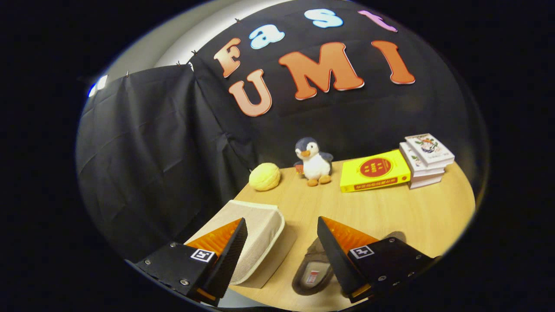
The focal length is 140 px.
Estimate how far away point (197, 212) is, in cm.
79.9
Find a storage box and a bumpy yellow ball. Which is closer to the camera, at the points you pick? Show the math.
Storage box: pixel (260, 225), depth: about 27.2 cm
Bumpy yellow ball: pixel (265, 176), depth: about 65.6 cm
Depths: 27.2 < 65.6
Answer: storage box
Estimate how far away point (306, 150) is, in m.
0.56
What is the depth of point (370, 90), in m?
0.49
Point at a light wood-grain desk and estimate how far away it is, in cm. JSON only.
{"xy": [390, 207], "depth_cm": 32.2}
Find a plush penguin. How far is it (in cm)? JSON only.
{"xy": [314, 161], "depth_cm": 58.5}
